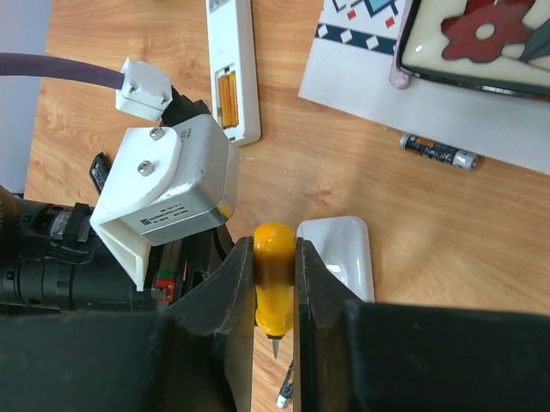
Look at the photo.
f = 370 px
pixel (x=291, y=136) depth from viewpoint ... 277 mm
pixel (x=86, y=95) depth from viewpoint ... 502 mm
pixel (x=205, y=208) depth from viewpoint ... 132 mm
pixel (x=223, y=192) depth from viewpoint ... 136 mm
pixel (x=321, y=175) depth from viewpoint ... 260 mm
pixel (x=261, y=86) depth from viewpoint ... 297 mm
